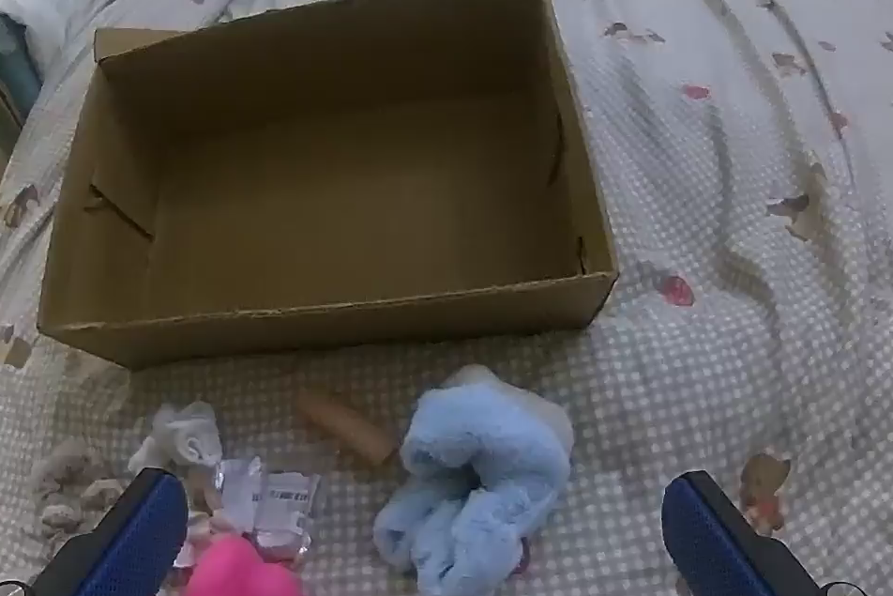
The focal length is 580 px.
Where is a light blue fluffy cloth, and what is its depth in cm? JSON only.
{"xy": [486, 451], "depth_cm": 21.1}
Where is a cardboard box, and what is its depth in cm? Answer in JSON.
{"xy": [366, 168], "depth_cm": 36.9}
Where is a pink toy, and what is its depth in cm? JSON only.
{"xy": [235, 588], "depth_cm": 21.1}
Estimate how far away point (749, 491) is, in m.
0.23
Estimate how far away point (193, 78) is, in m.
0.33
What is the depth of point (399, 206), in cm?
35.6
